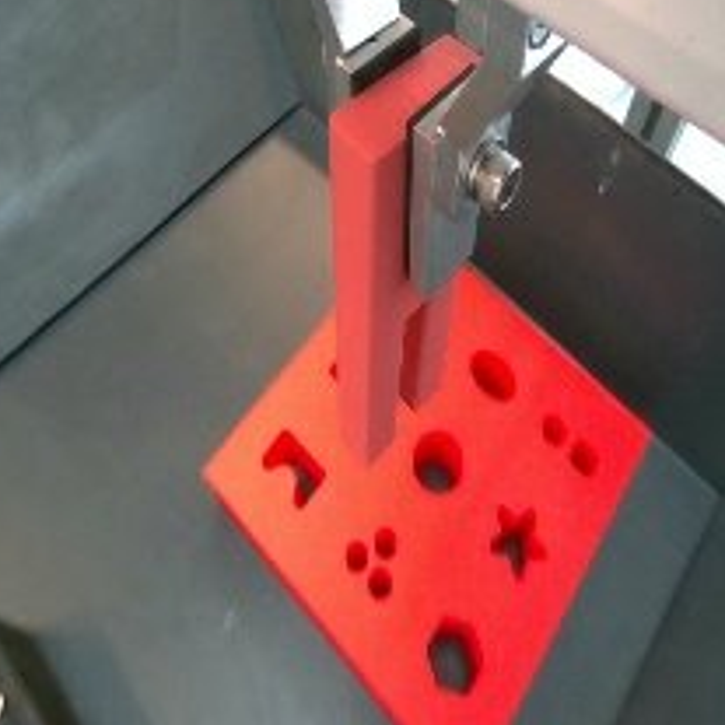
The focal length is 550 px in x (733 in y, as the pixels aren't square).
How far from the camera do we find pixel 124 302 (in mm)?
501

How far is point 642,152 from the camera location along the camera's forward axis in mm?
369

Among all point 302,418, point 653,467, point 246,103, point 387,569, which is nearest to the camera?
point 387,569

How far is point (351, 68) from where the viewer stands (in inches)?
4.74

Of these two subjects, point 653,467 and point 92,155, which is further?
point 92,155

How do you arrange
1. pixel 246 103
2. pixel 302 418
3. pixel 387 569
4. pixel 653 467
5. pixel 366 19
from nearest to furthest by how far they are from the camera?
pixel 366 19, pixel 387 569, pixel 302 418, pixel 653 467, pixel 246 103

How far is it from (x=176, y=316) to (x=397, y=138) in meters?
0.417

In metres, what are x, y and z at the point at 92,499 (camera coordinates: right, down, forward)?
(-0.210, 0.080, 0.434)

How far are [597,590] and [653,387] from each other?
0.131 metres

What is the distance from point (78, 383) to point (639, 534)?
0.466 m

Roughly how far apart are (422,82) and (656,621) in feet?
1.263

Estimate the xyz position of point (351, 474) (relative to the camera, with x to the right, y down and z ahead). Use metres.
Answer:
(-0.007, 0.058, 0.384)

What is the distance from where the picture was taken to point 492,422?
1.303 feet

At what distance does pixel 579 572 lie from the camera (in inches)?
14.04

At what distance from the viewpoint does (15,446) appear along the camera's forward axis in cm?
45.1

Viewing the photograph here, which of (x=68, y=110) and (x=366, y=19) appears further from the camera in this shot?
(x=68, y=110)

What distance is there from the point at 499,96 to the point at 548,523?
1.002ft

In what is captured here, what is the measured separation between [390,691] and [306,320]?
0.809 feet

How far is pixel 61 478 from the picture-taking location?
441 millimetres

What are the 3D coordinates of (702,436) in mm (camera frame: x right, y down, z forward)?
(266, 43, 417)

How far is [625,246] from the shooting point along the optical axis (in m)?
0.403

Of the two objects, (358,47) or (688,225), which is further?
(688,225)

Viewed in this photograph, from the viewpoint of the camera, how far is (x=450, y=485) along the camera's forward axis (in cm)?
42.0
